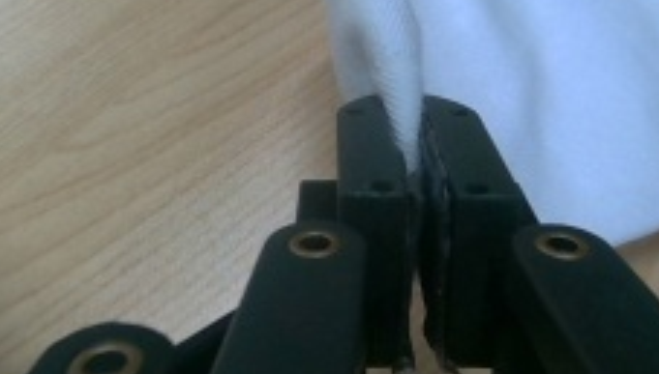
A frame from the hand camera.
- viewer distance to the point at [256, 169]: 0.14 meters
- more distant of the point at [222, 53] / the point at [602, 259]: The point at [222, 53]
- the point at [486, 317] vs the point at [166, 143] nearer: The point at [486, 317]
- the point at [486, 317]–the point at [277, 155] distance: 0.07 meters
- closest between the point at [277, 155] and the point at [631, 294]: The point at [631, 294]
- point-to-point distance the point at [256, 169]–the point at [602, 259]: 0.08 meters
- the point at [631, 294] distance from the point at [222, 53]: 0.11 meters
